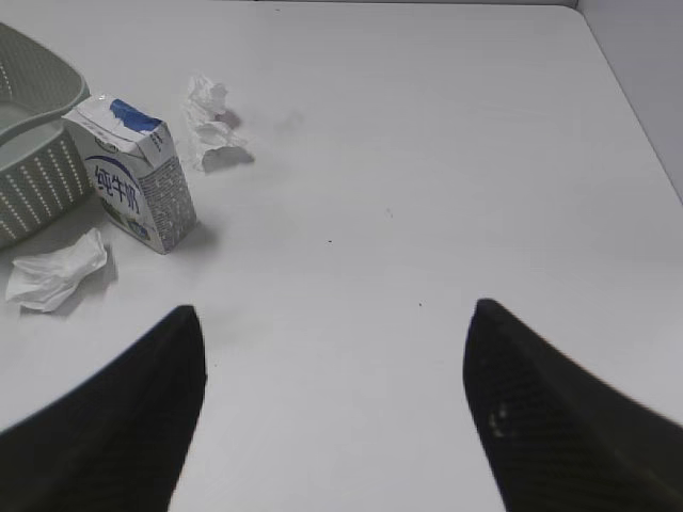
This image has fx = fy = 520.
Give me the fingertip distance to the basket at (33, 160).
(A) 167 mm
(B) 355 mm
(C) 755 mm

B

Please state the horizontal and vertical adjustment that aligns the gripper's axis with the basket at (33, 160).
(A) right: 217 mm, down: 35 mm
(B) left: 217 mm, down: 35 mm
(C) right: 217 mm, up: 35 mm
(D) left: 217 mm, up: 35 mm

B

